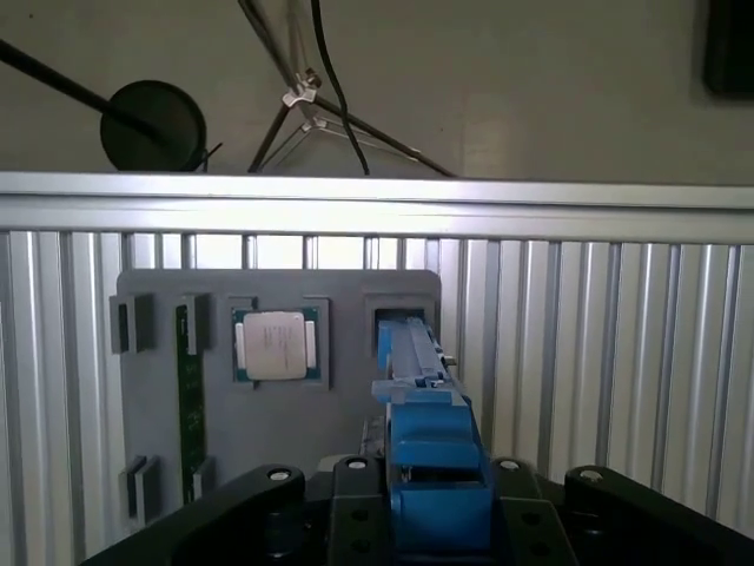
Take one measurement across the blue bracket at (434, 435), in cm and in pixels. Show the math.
True span ≈ 2.2 cm
Endpoints: (388, 442), (478, 429)
Span in pixels = √((478 - 388)² + (442 - 429)²) = 91 px
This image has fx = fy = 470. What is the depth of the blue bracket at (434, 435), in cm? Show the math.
Depth = focal length · true span / span in pixels = 470 · 2.2 / 91 = 11.4 cm
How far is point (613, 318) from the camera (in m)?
0.307
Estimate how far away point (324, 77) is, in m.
1.053
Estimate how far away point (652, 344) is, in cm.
30.8
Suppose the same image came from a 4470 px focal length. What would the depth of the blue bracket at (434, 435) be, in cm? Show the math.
Depth = focal length · true span / span in pixels = 4470 · 2.2 / 91 = 108.1 cm
